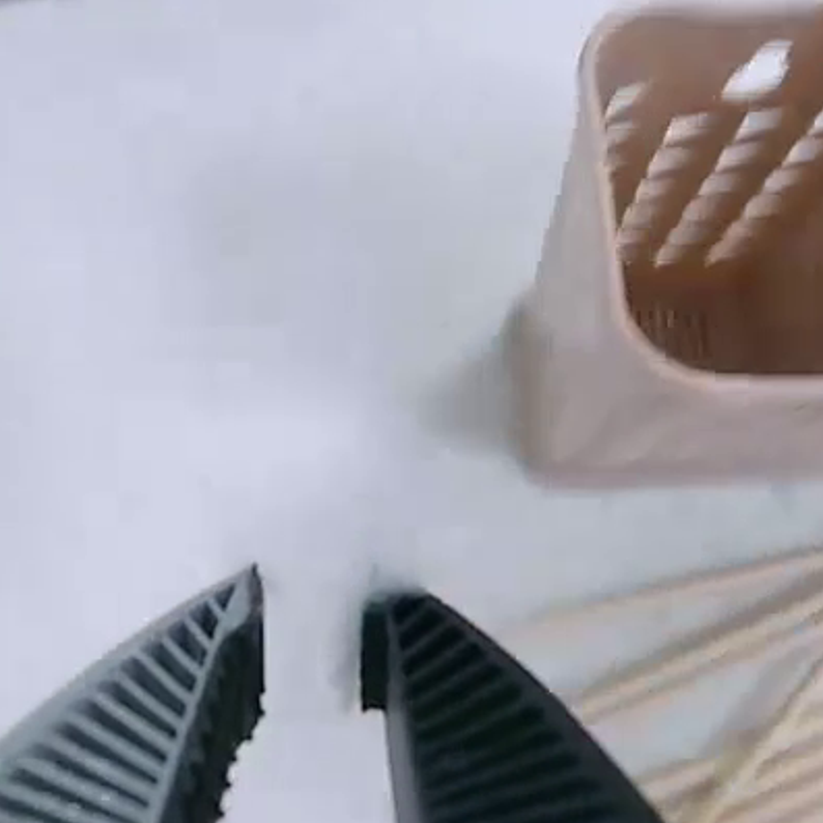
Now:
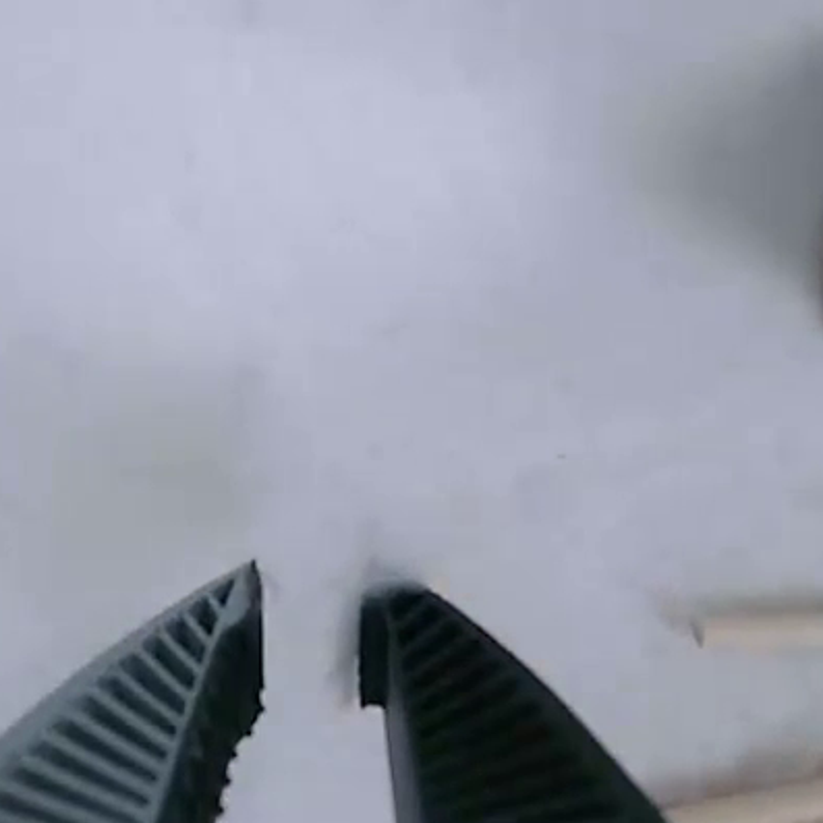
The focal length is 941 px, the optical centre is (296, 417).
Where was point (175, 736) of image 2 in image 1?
on the gripper
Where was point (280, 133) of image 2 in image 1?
[215, 417]
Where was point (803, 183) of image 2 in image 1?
[472, 381]
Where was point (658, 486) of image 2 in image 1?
[441, 546]
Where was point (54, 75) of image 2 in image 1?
[105, 415]
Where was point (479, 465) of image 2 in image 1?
[349, 555]
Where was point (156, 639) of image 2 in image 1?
on the gripper
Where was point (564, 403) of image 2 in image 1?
[383, 514]
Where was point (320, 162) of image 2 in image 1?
[237, 426]
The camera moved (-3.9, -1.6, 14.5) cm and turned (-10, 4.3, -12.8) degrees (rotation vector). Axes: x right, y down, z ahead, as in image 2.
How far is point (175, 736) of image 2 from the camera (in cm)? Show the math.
In image 1: it moves with the camera, so can't triangulate
Depth by eye ≈ 10.1 cm
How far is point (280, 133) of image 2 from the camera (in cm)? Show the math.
In image 1: (215, 417)
Lens distortion: small
Without the rotation = (215, 417) rotated by (10, -4.3, 12.8) degrees = (162, 225)
Disparity in x = 162 - 280 = -118 px
Pixels from centre = 162 - 296 = -134 px
Depth = (focal length × move right - pixels from centre × move ahead) / disparity = (941 × (-3.9) - (-134) × 14.5) / (-118) = (-3669.9 - (-1943)) / (-118) = -1726.9 / (-118) = 14.6 cm
